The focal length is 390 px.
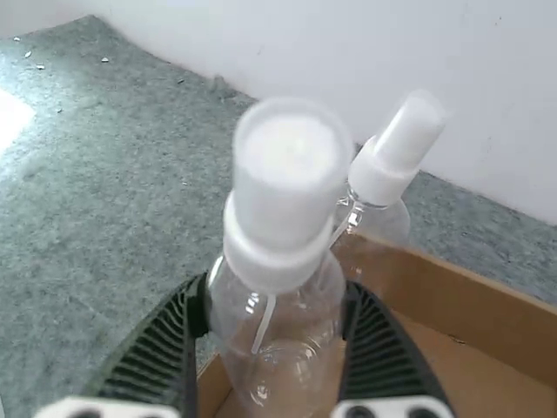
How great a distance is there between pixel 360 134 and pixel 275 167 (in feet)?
1.23

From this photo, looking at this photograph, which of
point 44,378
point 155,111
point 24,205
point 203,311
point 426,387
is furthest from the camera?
point 155,111

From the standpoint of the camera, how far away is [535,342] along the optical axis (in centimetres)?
22.2

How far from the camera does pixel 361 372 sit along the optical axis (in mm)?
87

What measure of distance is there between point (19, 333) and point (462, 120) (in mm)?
367

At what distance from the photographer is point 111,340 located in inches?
8.58

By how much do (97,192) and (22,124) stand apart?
0.427ft

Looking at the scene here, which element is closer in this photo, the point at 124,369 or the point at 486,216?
the point at 124,369

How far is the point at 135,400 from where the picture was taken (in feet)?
0.25

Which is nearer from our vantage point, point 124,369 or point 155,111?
point 124,369

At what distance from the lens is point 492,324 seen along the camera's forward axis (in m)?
0.23

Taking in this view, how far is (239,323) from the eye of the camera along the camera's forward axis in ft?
0.37

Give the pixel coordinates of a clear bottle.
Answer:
(278, 340)

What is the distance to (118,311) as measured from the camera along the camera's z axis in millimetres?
230

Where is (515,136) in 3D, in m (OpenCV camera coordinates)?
(0.194, -0.063, 0.335)

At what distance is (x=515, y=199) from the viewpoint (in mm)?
364

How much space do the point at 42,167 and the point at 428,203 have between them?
0.33 m

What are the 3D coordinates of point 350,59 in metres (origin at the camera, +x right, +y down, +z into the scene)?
(0.062, -0.147, 0.385)
